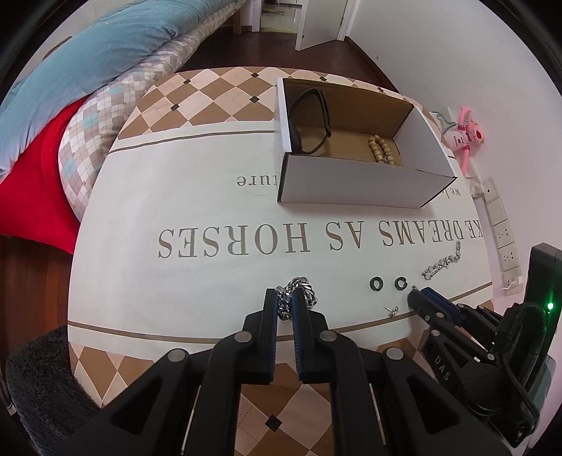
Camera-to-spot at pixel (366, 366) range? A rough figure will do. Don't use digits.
sixty-two millimetres

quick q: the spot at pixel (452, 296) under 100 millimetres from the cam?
no

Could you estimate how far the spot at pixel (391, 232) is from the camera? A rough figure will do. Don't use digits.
two hundred eleven millimetres

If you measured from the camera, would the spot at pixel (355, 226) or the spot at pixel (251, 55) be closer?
the spot at pixel (355, 226)

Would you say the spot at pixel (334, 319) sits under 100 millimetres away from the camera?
no

